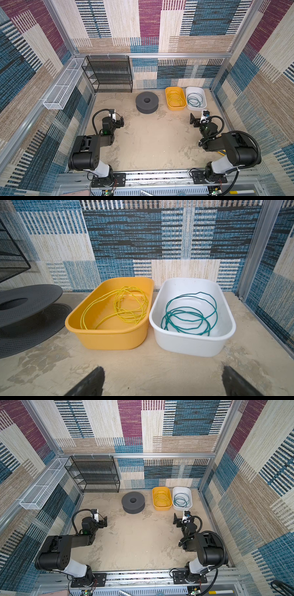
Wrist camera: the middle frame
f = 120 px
Is the yellow tub at (105, 338) sitting left or right of the fingertips?
left

What left-right shift would put the TCP in line with the grey spool at (39, 303), in meters? Digits only. Count right as positive.
-0.286

Where does the white tub at (187, 345) sit, left or right, with respect to the gripper?
right

